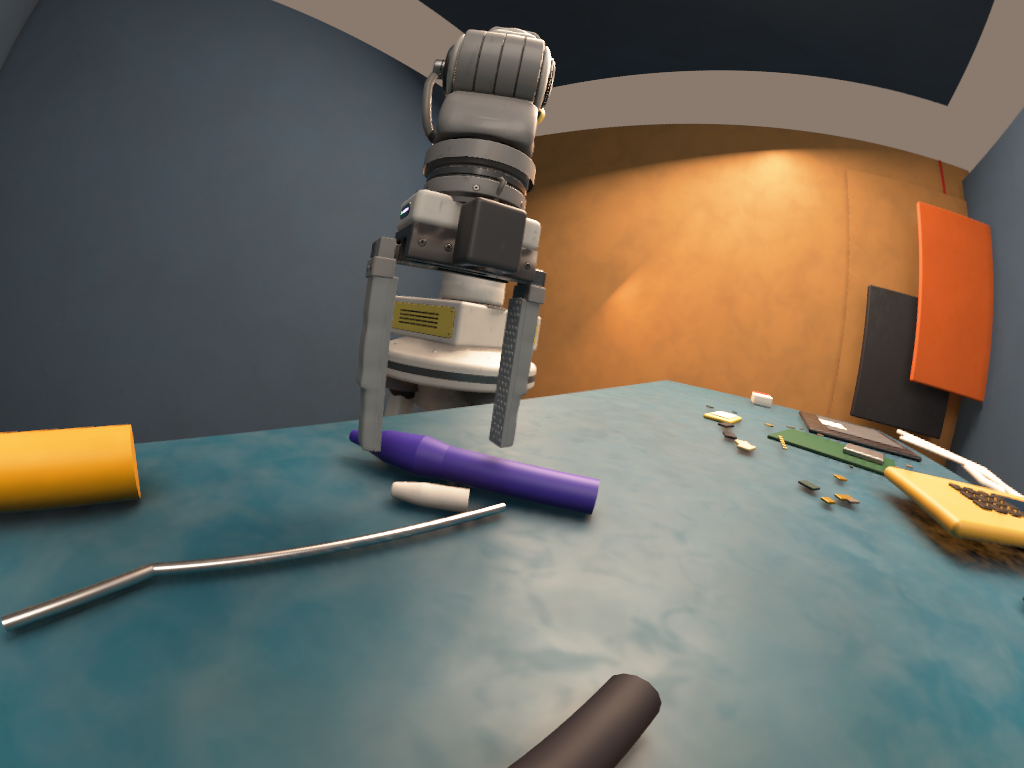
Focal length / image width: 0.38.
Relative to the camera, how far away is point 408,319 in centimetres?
73.6

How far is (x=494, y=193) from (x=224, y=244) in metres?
1.806

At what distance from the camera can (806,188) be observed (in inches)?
63.65

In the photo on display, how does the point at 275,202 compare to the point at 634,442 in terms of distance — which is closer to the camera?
the point at 634,442

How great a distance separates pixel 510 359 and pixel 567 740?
212 mm

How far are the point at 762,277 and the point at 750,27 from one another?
1719 mm

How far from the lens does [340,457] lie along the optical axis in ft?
0.940

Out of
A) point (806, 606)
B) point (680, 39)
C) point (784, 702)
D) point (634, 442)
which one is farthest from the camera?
point (680, 39)

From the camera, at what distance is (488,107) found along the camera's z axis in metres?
0.187

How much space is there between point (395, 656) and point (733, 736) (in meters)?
0.127

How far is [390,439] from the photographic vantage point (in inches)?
10.87

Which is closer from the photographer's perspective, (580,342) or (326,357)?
(326,357)

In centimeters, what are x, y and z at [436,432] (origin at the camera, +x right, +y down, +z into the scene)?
(-7.9, 5.1, 39.8)

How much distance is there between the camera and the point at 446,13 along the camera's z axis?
5.957 feet

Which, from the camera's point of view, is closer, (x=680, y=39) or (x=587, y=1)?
(x=587, y=1)

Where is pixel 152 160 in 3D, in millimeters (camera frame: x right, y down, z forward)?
(-1513, -941, 918)

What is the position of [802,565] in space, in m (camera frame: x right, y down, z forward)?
(0.199, 0.125, 0.192)

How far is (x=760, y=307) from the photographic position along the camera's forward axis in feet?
6.155

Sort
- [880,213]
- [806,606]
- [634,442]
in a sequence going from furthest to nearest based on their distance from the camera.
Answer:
[880,213], [634,442], [806,606]

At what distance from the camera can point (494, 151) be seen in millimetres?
184

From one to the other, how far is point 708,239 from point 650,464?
2.162 m

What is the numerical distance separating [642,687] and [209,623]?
0.157 m

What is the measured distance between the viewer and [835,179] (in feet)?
4.896
